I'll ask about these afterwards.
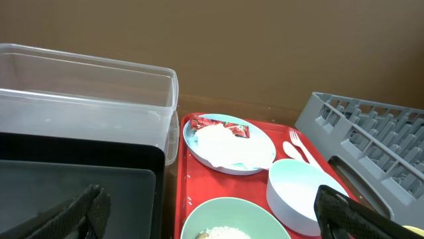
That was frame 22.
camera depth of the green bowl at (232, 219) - 0.259 meters
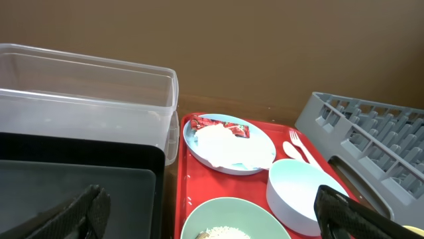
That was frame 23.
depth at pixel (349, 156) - 0.415 meters
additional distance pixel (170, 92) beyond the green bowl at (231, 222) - 0.181 meters
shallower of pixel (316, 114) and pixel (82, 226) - pixel (82, 226)
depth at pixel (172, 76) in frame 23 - 0.444 meters
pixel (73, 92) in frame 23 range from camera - 0.448 meters
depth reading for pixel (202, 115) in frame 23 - 0.477 meters
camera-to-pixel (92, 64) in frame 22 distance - 0.424 meters
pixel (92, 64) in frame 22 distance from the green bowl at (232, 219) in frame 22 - 0.386 meters
